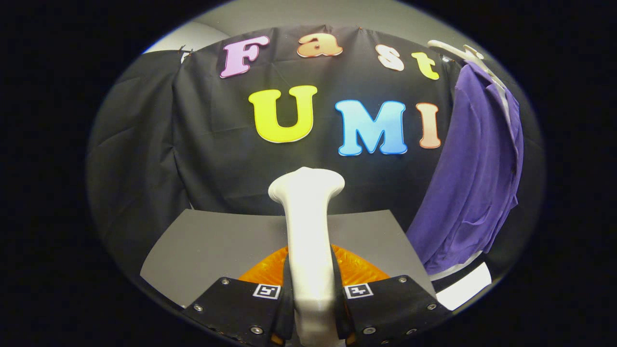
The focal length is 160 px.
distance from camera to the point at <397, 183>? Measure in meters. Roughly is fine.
around 0.77 m
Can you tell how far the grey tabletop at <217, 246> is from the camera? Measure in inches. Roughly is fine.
around 9 in
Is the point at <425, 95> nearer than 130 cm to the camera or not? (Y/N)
Y
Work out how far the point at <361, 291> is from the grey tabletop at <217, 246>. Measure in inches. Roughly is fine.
around 11 in
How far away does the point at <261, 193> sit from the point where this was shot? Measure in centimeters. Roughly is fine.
around 71 cm
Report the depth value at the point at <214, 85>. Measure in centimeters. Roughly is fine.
around 49 cm
